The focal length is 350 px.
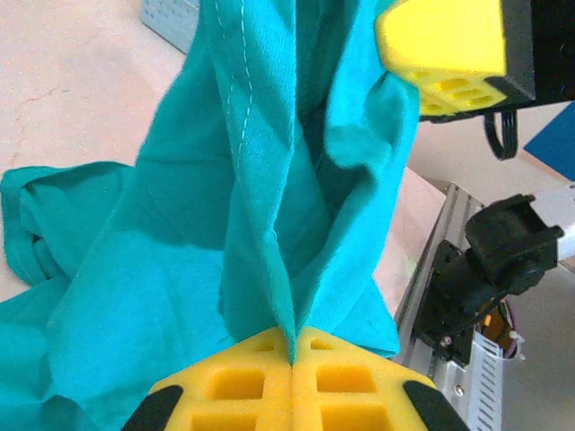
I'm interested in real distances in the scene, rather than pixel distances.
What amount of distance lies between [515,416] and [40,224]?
499 millimetres

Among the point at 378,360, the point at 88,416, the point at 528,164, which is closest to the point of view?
the point at 378,360

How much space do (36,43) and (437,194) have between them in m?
0.664

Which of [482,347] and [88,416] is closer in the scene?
[88,416]

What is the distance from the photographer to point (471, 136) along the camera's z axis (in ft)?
2.120

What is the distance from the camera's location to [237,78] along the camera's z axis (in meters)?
0.077

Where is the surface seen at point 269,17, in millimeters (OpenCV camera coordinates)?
(-4, -41, 73)

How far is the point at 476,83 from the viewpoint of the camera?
0.110 metres

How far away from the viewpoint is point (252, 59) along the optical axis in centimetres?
7.4

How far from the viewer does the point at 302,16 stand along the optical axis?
9.2 centimetres

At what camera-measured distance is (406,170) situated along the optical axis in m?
0.661

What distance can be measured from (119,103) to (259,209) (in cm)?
45.7

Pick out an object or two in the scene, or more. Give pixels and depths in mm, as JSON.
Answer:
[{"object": "hem", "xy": [235, 81], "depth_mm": 78}]

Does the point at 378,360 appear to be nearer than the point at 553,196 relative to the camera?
Yes

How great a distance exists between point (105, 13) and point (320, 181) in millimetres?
677

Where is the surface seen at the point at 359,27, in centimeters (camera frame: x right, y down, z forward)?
(1.9, -4.9, 9.2)

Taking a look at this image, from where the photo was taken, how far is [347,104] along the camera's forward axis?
96mm

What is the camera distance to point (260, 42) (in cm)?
7.3
